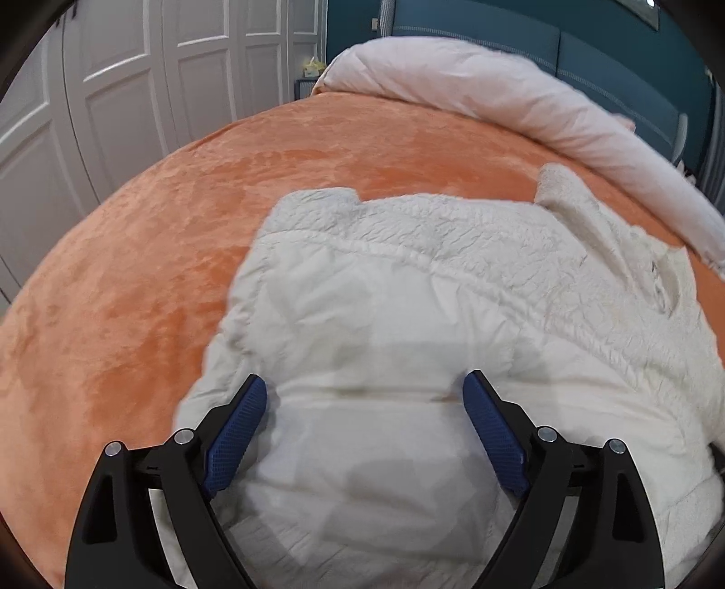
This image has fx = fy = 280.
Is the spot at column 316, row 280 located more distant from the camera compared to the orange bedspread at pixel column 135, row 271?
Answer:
no
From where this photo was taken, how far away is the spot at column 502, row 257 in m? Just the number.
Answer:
0.128
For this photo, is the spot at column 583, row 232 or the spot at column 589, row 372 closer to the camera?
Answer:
spot at column 589, row 372
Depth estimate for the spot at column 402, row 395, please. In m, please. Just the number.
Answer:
0.103
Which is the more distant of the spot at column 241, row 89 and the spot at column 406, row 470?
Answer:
spot at column 241, row 89
